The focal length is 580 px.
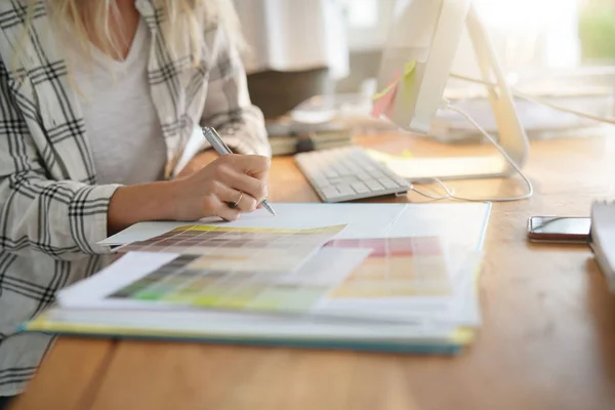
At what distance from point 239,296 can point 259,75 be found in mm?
1112

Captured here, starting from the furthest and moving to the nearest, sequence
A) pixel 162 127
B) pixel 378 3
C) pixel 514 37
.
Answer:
pixel 378 3, pixel 514 37, pixel 162 127

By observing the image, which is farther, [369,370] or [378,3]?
[378,3]

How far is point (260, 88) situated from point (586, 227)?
99 centimetres

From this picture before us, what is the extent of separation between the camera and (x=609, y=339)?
38 cm

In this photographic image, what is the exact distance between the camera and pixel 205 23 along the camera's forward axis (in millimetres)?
1056

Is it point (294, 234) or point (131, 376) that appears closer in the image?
point (131, 376)

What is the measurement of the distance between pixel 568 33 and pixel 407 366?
1.35 meters

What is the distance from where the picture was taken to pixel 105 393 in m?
0.35

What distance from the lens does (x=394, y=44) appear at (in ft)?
3.33

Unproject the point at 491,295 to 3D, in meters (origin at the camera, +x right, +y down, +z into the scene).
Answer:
(0.14, 0.07, 0.45)

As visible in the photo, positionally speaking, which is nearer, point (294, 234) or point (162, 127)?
point (294, 234)

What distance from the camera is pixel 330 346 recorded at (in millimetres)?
366

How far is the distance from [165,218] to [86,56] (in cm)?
38

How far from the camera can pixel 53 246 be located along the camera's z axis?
2.27 feet

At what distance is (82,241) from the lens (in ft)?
2.22

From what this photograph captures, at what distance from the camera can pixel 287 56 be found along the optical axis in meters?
1.43

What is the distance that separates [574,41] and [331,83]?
67 cm

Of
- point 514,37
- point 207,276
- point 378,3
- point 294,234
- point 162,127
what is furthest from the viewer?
point 378,3

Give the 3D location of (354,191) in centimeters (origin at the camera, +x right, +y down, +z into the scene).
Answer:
(6, -2, 76)

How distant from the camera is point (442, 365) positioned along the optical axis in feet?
1.15

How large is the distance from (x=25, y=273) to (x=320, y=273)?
1.83 ft

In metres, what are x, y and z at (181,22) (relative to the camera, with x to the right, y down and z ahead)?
(-0.21, -0.31, 0.98)
